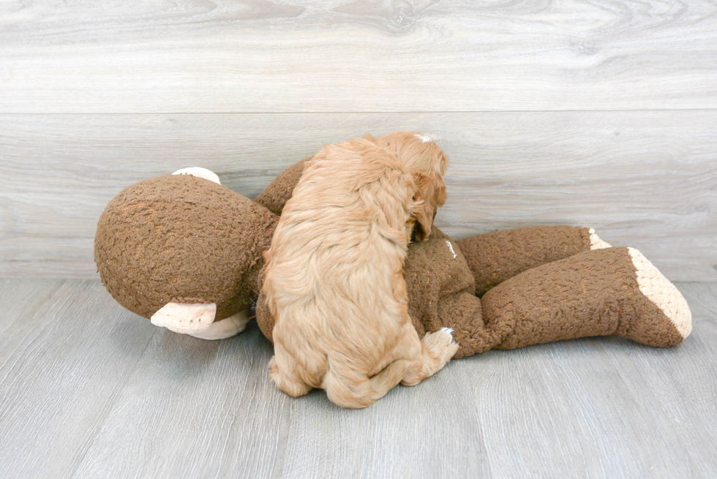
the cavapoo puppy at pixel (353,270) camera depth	603 mm.
